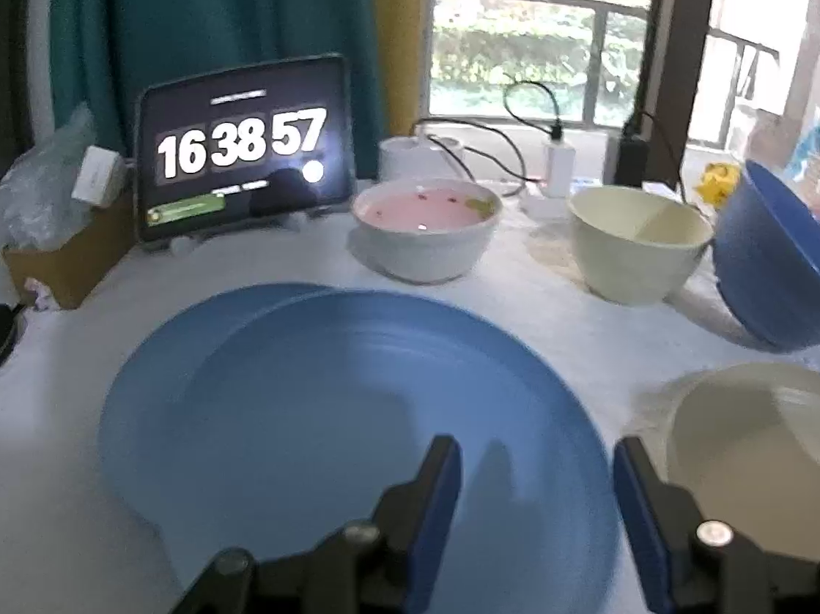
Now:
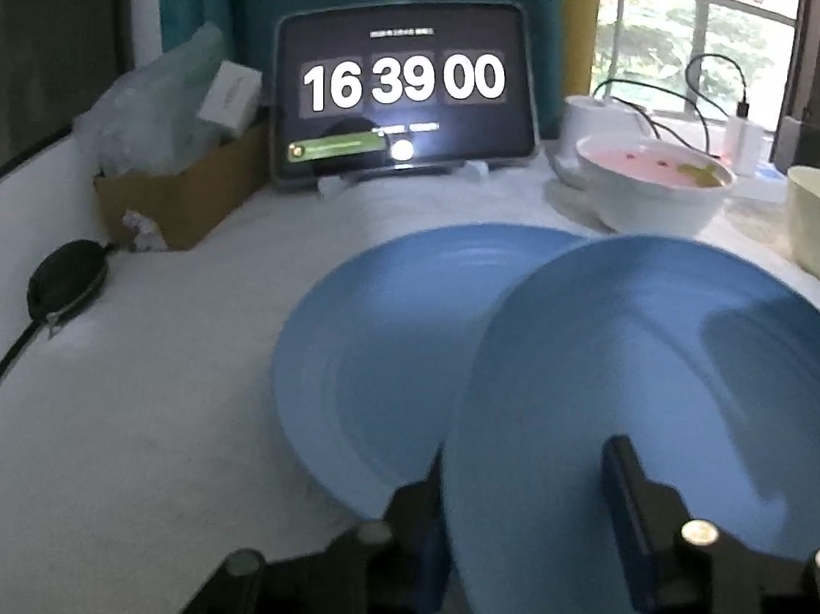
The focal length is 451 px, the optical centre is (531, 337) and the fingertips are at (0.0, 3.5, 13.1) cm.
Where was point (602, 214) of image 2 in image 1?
[377, 258]
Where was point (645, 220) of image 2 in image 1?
[409, 262]
